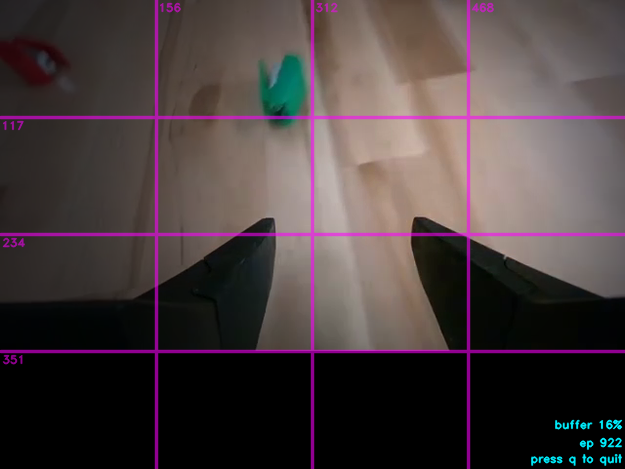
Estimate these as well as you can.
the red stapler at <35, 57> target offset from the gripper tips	0.195 m to the left, 0.057 m up, 0.121 m forward.
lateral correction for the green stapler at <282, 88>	0.029 m to the left.
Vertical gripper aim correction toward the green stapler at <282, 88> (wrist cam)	Up.
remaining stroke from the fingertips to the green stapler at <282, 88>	0.075 m.
